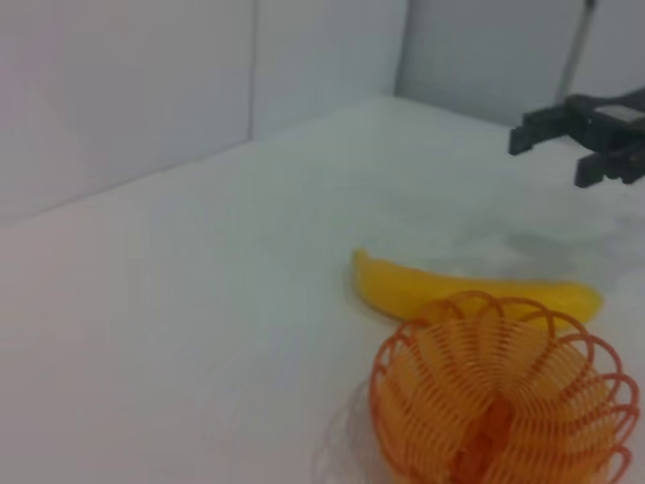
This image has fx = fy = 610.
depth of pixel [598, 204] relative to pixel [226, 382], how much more Approx. 0.320 m.
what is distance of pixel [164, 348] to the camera Approx. 0.384 m.
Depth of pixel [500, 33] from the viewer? Approx. 0.893 m.
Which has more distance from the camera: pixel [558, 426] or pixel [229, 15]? Pixel [229, 15].
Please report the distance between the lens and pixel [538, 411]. Approx. 0.360 m.
